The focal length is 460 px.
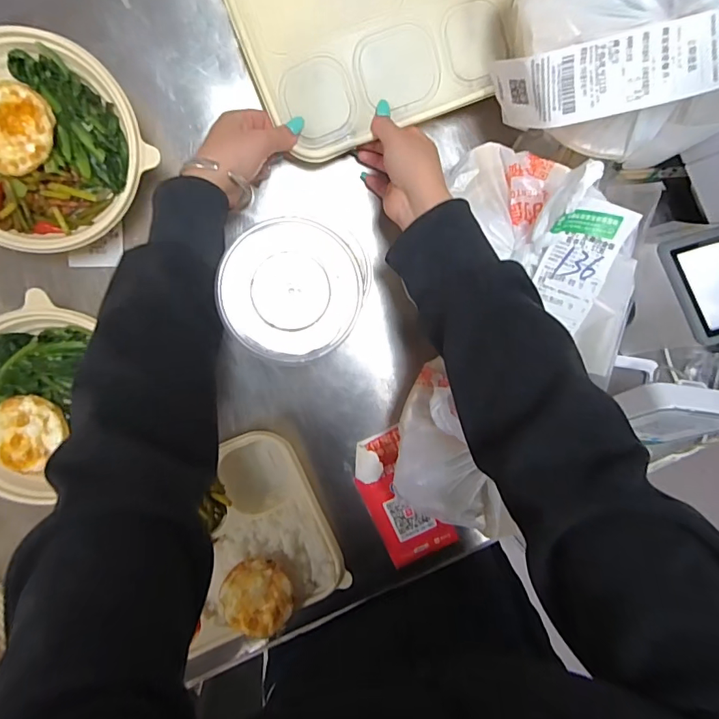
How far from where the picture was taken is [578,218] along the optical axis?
37.0 cm

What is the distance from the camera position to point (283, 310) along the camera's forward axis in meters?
0.372

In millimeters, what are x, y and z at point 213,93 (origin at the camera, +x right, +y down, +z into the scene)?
(-143, -262, 439)

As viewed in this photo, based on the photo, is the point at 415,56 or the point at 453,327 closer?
the point at 453,327

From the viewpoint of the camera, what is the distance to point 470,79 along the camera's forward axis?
0.421m

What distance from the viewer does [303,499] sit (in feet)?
1.560

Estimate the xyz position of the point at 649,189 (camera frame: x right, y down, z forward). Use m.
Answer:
(0.278, -0.163, 0.442)

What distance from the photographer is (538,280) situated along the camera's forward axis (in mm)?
401

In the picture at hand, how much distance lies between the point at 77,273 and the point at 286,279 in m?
0.251

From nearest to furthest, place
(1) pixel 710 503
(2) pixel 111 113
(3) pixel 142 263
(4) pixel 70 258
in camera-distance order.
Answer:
(3) pixel 142 263, (2) pixel 111 113, (4) pixel 70 258, (1) pixel 710 503

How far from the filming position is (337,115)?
0.419 m

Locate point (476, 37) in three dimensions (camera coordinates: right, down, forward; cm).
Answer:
(10.7, -29.4, 41.0)

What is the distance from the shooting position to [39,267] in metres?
0.445

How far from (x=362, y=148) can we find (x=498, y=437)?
311 mm

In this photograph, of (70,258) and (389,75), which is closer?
(389,75)

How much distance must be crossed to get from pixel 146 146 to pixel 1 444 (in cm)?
29.5

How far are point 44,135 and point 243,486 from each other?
367 mm

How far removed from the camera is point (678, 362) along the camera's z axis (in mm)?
532

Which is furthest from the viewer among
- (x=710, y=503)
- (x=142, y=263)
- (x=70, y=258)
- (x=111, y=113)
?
(x=710, y=503)

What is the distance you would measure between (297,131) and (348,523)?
434 millimetres

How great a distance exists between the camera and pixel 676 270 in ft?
1.400

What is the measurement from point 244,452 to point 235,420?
36 mm

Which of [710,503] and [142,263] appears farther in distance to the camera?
[710,503]
